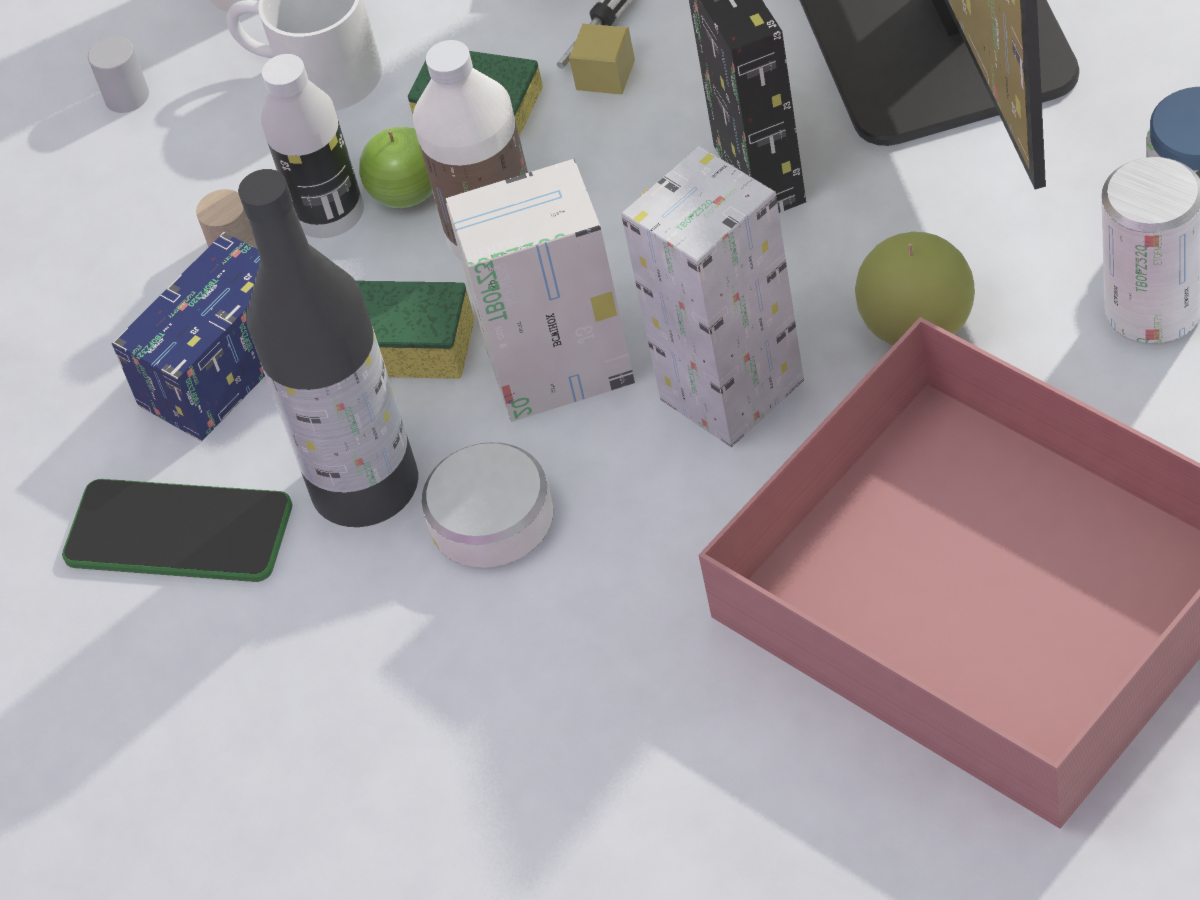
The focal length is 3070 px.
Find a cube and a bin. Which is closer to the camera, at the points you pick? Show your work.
Cube: pixel (602, 58), depth ~ 227.2 cm
Bin: pixel (976, 568), depth ~ 198.5 cm
Comparison: 198.5 < 227.2
Closer: bin
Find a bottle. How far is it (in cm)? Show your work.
Location: (309, 149)
Edges: (272, 157), (341, 134)
Apparent size = sqrt((341 - 272)**2 + (157 - 134)**2) = 73 px
Real size ~ 5.2 cm
Distance from the camera = focal length * real size / apparent size = 3070 * 5.2 / 73 = 218.7 cm
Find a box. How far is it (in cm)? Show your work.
Location: (542, 289)
Edges: (475, 309), (609, 271)
Apparent size = sqrt((609 - 475)**2 + (309 - 271)**2) = 139 px
Real size ~ 9.2 cm
Distance from the camera = focal length * real size / apparent size = 3070 * 9.2 / 139 = 203.2 cm
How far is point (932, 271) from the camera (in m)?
2.05
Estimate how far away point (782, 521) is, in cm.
200.6
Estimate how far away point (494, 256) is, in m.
1.99
